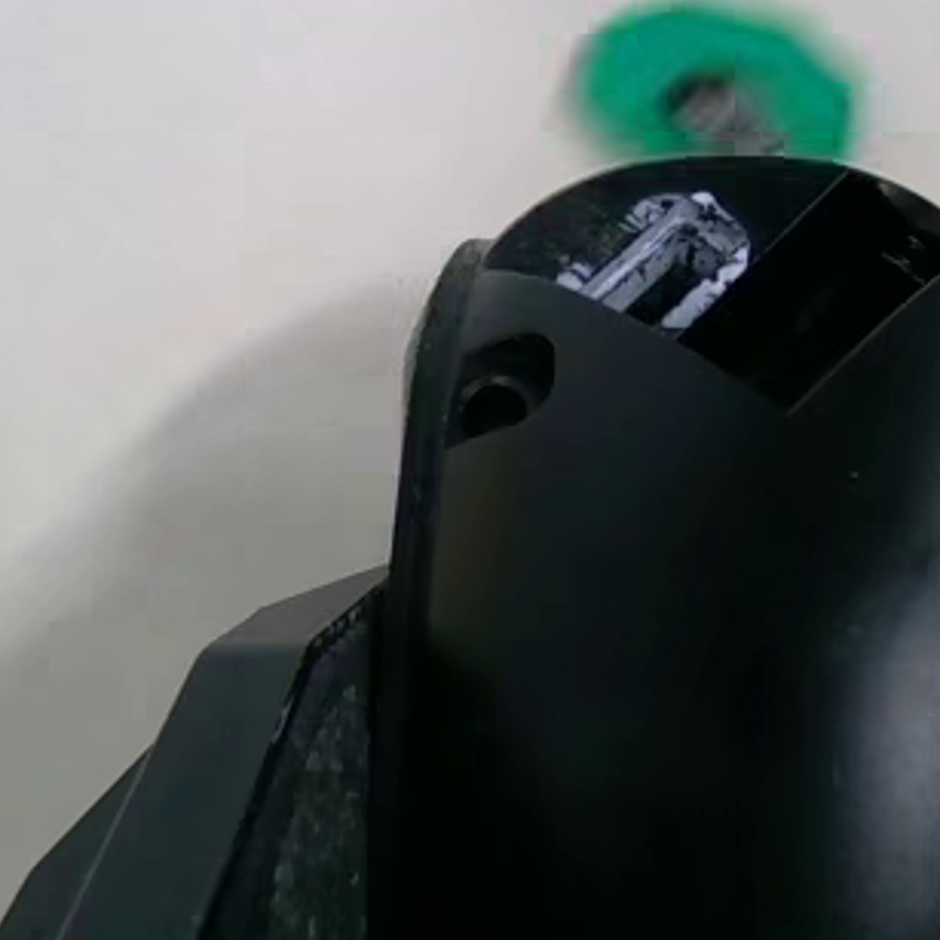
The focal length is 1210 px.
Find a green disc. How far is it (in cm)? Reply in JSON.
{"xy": [687, 75], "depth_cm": 20.6}
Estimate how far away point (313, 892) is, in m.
0.068
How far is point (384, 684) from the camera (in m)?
0.084
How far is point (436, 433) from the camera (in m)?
0.092
